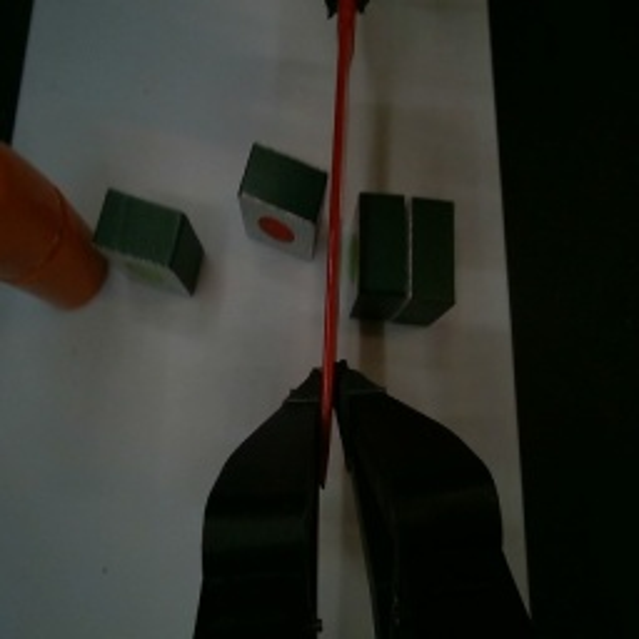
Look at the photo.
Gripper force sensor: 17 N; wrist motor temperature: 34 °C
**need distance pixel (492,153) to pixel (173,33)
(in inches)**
That's roughly 7.6 in.

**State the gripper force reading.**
17 N

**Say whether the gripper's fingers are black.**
Yes, the gripper's fingers are black.

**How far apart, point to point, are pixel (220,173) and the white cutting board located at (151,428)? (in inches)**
My estimate is 4.3 in.

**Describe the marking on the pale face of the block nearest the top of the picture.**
It has a red round spot on its pale face.

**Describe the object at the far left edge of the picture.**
It is a smooth, rounded orange object, partly cut off by the edge of the picture.

